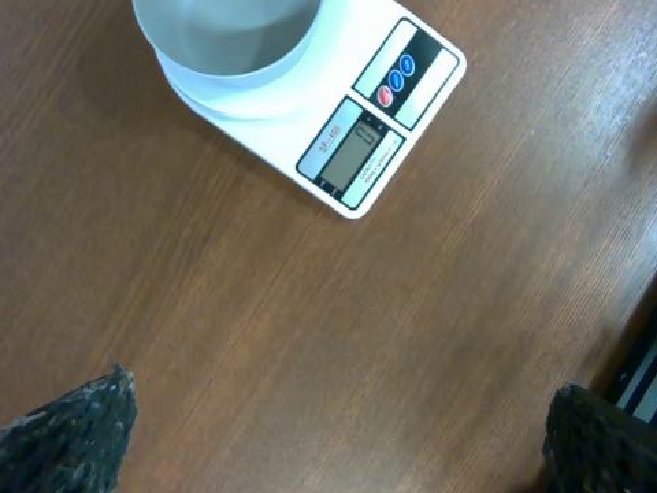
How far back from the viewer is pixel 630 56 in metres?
0.338

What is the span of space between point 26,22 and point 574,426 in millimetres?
471

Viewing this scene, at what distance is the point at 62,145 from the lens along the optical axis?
0.368m

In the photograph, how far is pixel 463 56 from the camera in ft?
1.095

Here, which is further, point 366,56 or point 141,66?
point 141,66

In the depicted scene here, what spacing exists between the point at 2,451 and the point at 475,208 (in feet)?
1.066

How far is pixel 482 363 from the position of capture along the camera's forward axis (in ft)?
1.097

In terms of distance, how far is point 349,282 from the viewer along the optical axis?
34.5 centimetres

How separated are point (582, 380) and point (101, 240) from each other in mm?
390

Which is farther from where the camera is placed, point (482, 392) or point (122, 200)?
point (122, 200)

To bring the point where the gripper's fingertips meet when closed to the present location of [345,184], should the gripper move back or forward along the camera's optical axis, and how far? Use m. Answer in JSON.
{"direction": "forward", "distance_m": 0.236}

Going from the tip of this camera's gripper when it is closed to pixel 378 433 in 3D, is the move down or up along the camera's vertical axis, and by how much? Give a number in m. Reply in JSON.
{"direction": "down", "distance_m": 0.109}

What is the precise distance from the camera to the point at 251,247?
13.85 inches

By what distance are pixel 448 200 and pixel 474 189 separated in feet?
0.072

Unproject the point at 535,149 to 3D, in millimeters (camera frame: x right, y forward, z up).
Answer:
(162, 339, 75)

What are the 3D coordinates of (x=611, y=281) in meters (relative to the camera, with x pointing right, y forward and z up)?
(0.218, 0.330, -0.027)

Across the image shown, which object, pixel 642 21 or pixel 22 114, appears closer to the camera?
pixel 642 21

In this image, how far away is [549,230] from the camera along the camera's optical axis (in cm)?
33.6

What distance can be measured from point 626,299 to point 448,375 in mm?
149

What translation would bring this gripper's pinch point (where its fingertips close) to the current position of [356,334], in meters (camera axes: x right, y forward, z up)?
(0.018, 0.247, -0.034)

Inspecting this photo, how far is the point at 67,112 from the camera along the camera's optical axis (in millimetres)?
369

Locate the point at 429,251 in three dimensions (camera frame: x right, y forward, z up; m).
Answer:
(0.078, 0.342, -0.004)

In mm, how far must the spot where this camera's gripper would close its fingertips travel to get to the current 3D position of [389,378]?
257

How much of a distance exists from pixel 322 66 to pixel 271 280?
0.164 m

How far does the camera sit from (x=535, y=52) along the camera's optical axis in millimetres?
343
